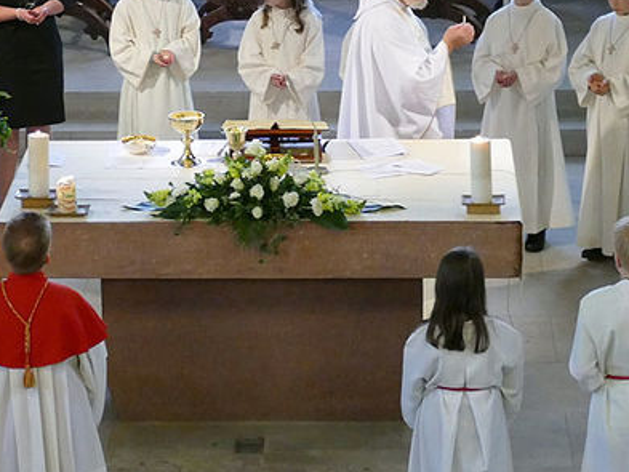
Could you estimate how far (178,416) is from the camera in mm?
8395

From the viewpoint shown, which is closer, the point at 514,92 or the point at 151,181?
the point at 151,181

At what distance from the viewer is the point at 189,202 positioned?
7735 millimetres

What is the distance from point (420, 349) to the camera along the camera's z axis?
22.4 feet

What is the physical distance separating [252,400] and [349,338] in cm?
48

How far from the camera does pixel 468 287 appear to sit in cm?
663

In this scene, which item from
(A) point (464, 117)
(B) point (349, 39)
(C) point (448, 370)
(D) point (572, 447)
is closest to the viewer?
(C) point (448, 370)

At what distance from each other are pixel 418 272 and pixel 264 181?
2.22 ft

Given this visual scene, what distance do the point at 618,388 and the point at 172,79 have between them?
4.24m

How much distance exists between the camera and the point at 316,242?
7.77 metres

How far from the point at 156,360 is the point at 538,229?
284 centimetres

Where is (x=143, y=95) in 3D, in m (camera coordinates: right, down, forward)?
(-0.88, -0.72, 10.54)

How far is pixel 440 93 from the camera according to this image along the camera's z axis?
9.46 metres

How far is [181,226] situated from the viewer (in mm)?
7762

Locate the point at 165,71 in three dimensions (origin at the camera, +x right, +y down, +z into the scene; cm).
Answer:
(-76, -85, 1052)

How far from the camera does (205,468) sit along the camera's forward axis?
796cm

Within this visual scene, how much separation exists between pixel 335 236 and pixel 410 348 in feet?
3.28

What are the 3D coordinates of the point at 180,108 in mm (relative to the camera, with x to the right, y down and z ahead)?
(-691, -658, 10551)

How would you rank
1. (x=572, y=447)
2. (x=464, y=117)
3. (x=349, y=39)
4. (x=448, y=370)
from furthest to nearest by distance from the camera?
(x=464, y=117) → (x=349, y=39) → (x=572, y=447) → (x=448, y=370)

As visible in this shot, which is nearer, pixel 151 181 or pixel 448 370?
pixel 448 370

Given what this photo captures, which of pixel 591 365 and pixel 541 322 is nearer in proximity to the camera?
pixel 591 365

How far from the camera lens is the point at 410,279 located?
8199mm

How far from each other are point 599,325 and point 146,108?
14.0ft
